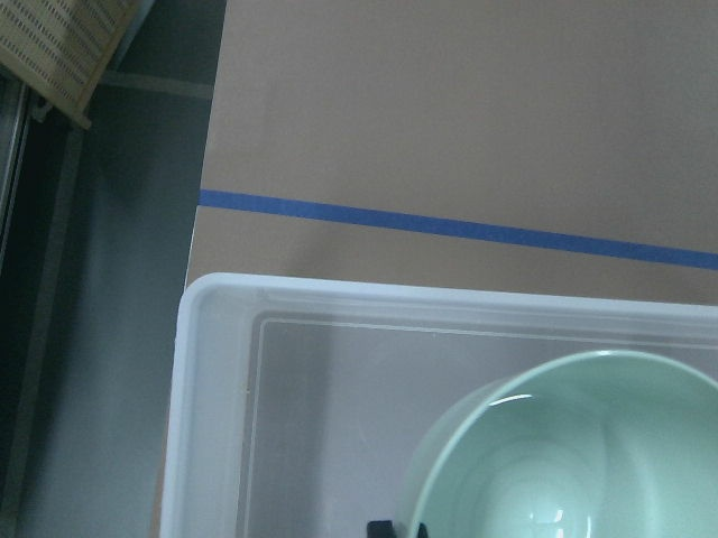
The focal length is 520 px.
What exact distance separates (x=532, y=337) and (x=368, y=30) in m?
0.208

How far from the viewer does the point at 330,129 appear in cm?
30.9

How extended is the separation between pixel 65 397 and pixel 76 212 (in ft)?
1.256

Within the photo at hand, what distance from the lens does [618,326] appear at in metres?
0.302

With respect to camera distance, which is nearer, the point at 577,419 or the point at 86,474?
the point at 577,419

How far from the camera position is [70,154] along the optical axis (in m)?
1.110

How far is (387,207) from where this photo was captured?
0.306 metres

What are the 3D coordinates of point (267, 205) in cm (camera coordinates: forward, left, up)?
(30.2, 5.3, 3.9)

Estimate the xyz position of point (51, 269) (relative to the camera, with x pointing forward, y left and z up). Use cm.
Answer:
(108.3, 64.1, 0.5)

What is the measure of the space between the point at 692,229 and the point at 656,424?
162mm

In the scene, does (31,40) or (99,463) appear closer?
(31,40)

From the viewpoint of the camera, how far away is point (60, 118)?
1.117m

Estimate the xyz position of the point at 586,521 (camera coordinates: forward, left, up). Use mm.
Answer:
(224, -98, -108)

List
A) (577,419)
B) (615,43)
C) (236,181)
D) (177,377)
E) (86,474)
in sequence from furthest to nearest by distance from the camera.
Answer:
(86,474) → (615,43) → (236,181) → (577,419) → (177,377)

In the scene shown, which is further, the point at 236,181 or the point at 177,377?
the point at 236,181

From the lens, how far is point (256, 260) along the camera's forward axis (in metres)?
0.299

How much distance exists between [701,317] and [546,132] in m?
0.152

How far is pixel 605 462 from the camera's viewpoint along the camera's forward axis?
8.70 inches

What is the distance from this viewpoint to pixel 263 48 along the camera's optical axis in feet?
1.025

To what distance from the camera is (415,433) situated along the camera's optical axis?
11.50 inches

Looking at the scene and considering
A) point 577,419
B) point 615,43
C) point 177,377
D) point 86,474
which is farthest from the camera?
point 86,474

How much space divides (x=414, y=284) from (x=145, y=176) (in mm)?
968

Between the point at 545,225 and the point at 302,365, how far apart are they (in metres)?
0.164
